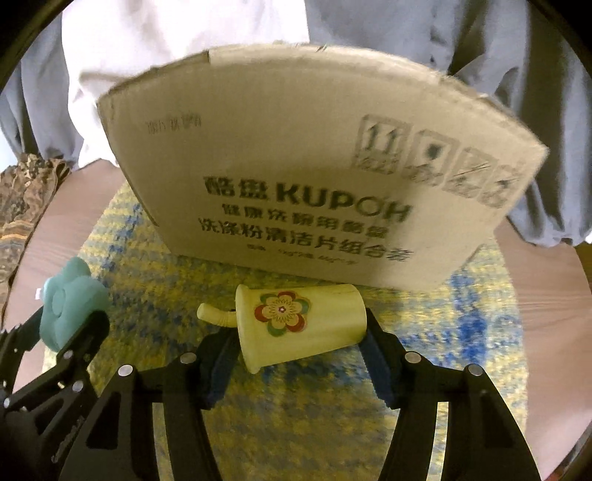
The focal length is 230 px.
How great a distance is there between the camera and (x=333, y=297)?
98 mm

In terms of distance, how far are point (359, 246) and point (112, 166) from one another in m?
0.452

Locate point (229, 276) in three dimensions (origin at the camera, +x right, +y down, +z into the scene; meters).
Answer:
(-0.057, 0.018, 0.179)

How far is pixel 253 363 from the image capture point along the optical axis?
3.32 inches

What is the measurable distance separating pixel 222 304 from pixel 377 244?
12.0 cm

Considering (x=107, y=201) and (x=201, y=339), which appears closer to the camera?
(x=201, y=339)

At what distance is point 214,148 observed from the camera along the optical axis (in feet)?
0.287

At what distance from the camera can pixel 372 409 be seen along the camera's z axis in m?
0.124

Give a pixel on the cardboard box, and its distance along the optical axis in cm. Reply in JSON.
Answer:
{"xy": [296, 167], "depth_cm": 9.1}

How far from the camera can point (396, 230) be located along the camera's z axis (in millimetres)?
112

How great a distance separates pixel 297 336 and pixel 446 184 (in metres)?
0.091

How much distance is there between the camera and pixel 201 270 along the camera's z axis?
0.182m

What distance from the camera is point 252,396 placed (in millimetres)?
129

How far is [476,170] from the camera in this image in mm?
70

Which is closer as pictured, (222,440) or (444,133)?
(444,133)

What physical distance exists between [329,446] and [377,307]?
0.111 meters

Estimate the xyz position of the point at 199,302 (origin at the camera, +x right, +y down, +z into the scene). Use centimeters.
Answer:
(-7.9, 3.8, 16.5)

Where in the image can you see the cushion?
(70, 307)

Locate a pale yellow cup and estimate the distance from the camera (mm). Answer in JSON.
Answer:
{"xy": [300, 326], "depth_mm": 89}

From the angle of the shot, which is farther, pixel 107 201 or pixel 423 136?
pixel 107 201
